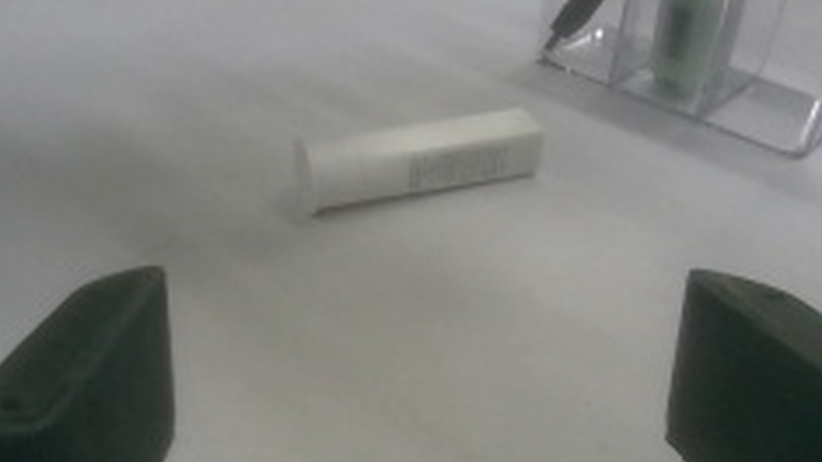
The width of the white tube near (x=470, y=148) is 22 mm.
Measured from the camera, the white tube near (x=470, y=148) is 270 mm away.
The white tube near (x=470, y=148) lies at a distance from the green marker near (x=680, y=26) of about 107 mm.
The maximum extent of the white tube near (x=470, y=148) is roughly 90 mm.
